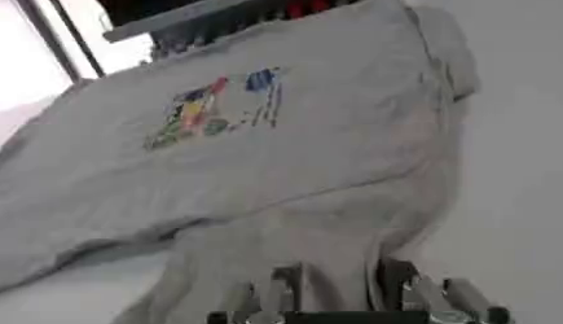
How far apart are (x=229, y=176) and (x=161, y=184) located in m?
0.063

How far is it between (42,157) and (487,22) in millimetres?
478

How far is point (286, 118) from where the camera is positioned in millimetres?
376

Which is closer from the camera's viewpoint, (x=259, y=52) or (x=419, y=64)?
(x=419, y=64)

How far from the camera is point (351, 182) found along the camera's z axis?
10.86 inches

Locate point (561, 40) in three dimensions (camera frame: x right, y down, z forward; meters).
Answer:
(0.227, -0.099, 0.327)

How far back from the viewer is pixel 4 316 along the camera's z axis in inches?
11.85

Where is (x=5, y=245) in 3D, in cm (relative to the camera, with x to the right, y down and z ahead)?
(-22.2, 6.8, 37.1)

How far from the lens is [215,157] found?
367 millimetres

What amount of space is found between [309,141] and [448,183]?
116 mm

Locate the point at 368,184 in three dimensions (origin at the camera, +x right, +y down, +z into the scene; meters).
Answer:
(0.055, 0.014, 0.268)

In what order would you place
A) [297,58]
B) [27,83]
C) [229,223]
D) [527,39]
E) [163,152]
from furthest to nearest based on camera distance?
[27,83] > [297,58] > [163,152] > [527,39] > [229,223]

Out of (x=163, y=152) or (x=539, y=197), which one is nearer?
(x=539, y=197)

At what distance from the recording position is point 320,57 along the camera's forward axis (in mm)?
453

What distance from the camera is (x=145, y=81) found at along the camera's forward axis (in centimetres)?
58.1

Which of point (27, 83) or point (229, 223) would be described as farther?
point (27, 83)

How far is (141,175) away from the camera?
385 millimetres

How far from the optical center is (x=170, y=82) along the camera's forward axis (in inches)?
21.53

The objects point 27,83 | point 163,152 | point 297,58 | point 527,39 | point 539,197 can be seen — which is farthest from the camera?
point 27,83

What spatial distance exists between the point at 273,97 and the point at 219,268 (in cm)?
20.6

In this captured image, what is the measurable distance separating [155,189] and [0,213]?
169 mm

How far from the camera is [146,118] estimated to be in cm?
47.3
